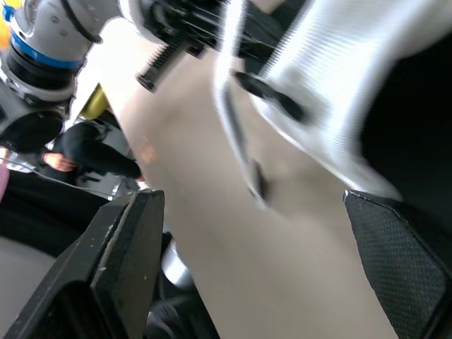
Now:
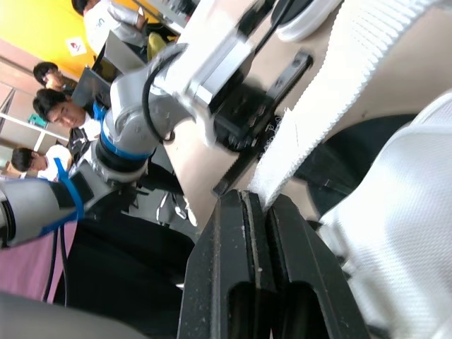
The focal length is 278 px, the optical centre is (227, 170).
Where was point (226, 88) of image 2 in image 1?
out of view
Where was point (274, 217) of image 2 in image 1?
on the gripper
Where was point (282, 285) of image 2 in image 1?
on the gripper
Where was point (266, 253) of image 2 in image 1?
on the gripper
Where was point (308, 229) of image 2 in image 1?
on the gripper
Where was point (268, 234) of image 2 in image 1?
on the gripper
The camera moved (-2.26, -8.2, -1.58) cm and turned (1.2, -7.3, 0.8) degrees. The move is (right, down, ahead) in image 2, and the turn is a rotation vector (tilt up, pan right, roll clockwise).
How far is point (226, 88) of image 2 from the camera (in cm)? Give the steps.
Same point in image 1: out of view, so can't triangulate
Depth by eye ≈ 15.9 cm
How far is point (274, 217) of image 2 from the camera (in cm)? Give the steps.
Same point in image 1: it moves with the camera, so can't triangulate
Depth by eye ≈ 7.1 cm
